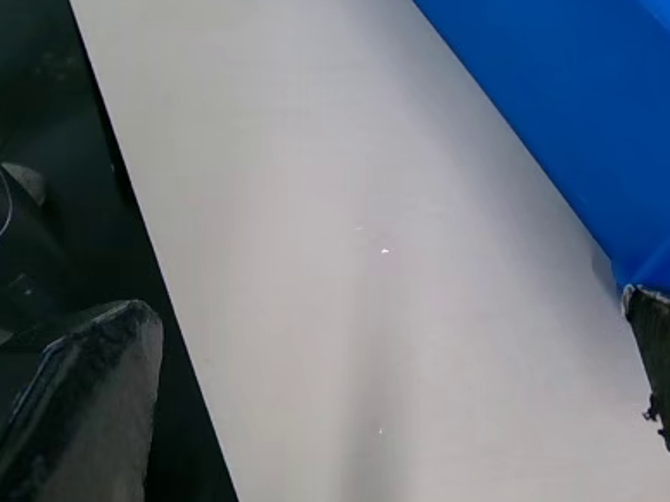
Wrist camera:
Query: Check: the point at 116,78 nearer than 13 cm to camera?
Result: Nope
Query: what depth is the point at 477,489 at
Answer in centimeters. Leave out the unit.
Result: 19.2
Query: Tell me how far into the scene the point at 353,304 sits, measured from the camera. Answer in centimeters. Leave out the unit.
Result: 21.7
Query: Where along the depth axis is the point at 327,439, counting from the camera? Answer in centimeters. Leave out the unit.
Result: 19.5
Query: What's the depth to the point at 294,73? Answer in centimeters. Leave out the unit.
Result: 26.7
